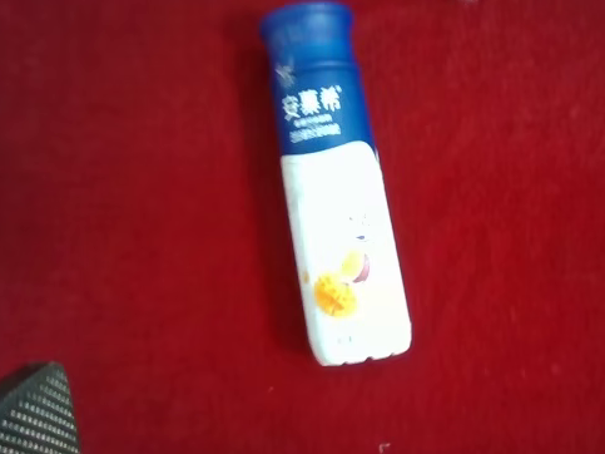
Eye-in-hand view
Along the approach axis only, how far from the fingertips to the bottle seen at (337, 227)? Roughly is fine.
Still 23 cm.
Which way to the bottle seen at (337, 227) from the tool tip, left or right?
Left, judging by the image.
